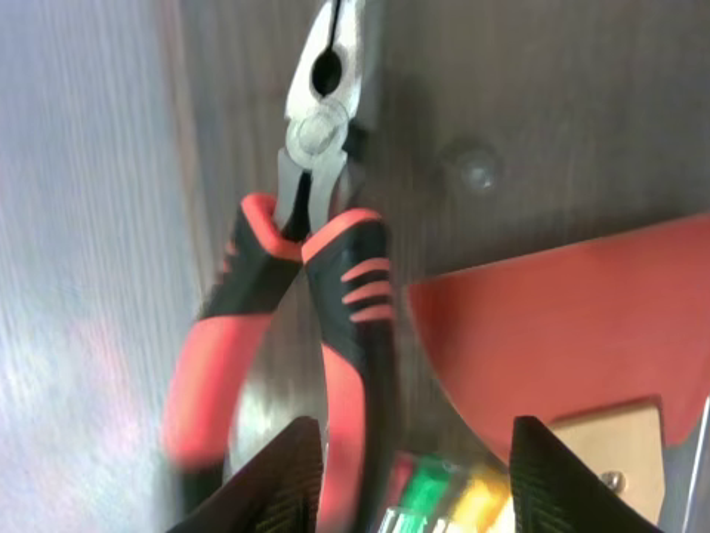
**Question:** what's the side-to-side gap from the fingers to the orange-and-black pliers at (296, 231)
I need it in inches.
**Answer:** Left: 1.1 in.

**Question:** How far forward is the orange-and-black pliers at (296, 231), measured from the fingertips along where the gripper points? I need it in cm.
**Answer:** 4.3 cm.

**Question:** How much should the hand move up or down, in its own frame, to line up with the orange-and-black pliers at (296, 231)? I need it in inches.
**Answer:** Up: 1.1 in.

